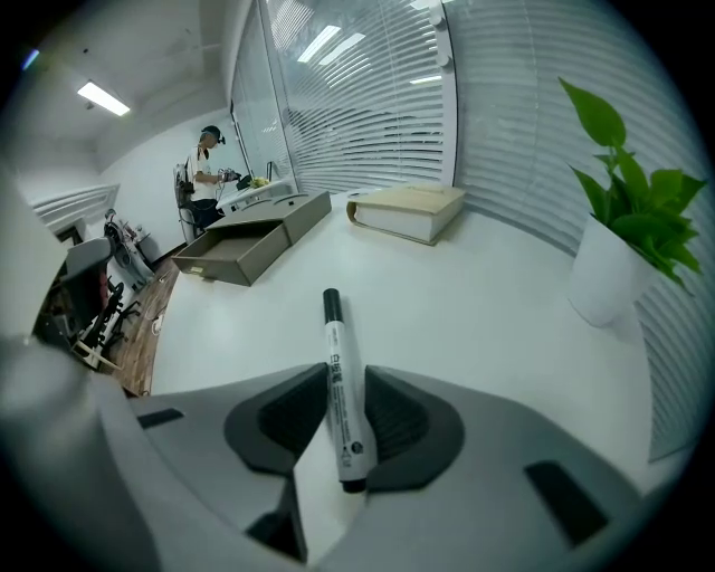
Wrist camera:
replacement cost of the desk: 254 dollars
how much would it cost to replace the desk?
254 dollars

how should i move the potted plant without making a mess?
hold the pot and keep it upright

Can you tell how far the marker located at [332, 317] is from the camera? A rough figure will do. Use a full sentence.
Relative to the camera, the marker located at [332, 317] sits at a depth of 138 millimetres.

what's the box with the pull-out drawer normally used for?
storing small items

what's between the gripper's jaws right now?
a white marker with a black cap is between the jaws.

